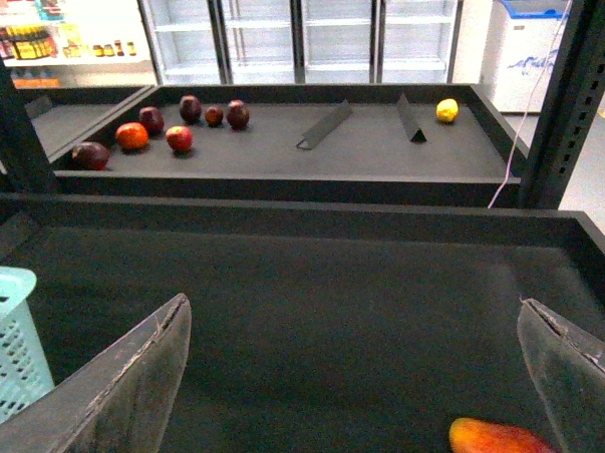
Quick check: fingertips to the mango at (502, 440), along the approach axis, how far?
Approximately 179 mm.

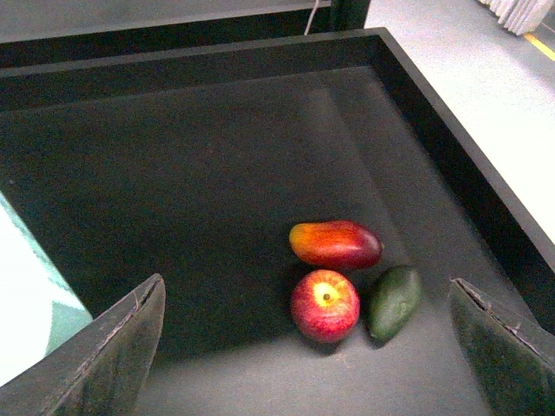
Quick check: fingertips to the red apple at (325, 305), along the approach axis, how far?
Approximately 207 mm.

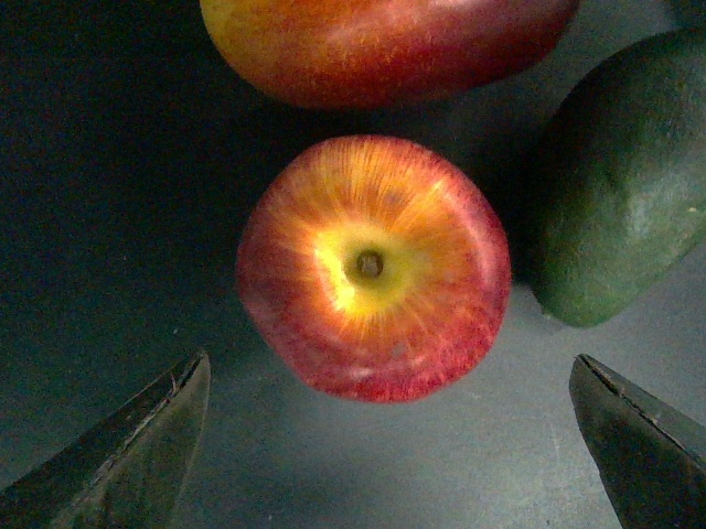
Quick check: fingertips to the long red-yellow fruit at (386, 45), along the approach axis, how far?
Approximately 47 mm.

